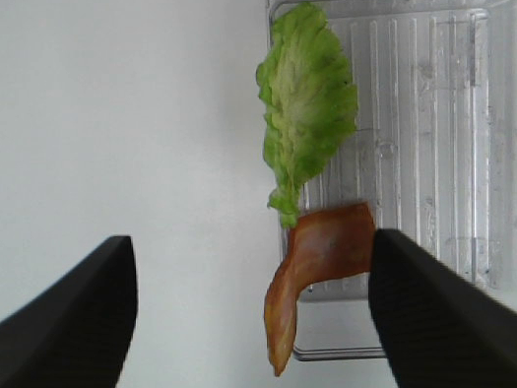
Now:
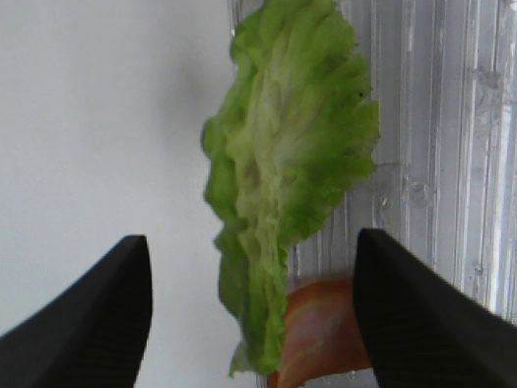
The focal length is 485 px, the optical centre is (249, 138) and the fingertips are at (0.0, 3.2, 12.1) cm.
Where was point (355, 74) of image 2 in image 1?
[341, 67]
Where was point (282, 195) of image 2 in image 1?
[296, 141]
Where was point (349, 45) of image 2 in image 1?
[336, 50]
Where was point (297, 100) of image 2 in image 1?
[305, 80]
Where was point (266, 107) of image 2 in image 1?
[287, 75]
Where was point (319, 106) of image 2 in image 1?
[319, 86]
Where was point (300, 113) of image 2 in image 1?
[307, 88]
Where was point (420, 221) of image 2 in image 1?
[388, 168]
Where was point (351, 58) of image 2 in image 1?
[338, 59]
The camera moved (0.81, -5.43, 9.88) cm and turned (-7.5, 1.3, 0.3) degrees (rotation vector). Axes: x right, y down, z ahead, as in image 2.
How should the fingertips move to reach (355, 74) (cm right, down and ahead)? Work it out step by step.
Same point in image 1: (341, 67)
Lens distortion: small
With the camera's turn undone = (341, 67) rotated by (7.5, -1.3, -0.3) degrees = (332, 0)
Parallax in y = 0 - 74 = -74 px
Pixels from centre = 0 - 138 = -138 px
Depth = (focal length * move down - pixels from centre * move ahead) / parallax = (485 * (-5.43) - (-138) * 9.88) / (-74) = (-2633.55 - (-1363.44)) / (-74) = -1270.11 / (-74) = 17.2 cm
Right of the camera = (x - centre x) * depth / focal length = (355 - 249) * 17.2 / 485 = 3.8 cm
Down from the camera = (y - centre y) * depth / focal length = (74 - 138) * 17.2 / 485 = -2.3 cm
Offset = (right, down, depth) - fingertips = (3.8, -2.3, 17.2) - (0.0, 3.2, 12.1) = (3.8, -5.5, 5.1) cm
Between the fingers? no
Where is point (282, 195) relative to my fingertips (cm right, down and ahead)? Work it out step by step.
Same point in image 1: (296, 141)
Lens distortion: small
With the camera's turn undone = (296, 141) rotated by (7.5, -1.3, -0.3) degrees = (285, 77)
Parallax in y = 77 - 195 = -118 px
Pixels from centre = 77 - 138 = -61 px
Depth = (focal length * move down - pixels from centre * move ahead) / parallax = (485 * (-5.43) - (-61) * 9.88) / (-118) = (-2633.55 - (-602.68)) / (-118) = -2030.87 / (-118) = 17.2 cm
Right of the camera = (x - centre x) * depth / focal length = (282 - 249) * 17.2 / 485 = 1.2 cm
Down from the camera = (y - centre y) * depth / focal length = (195 - 138) * 17.2 / 485 = 2.0 cm
Offset = (right, down, depth) - fingertips = (1.2, 2.0, 17.2) - (0.0, 3.2, 12.1) = (1.2, -1.2, 5.1) cm
Between the fingers? no
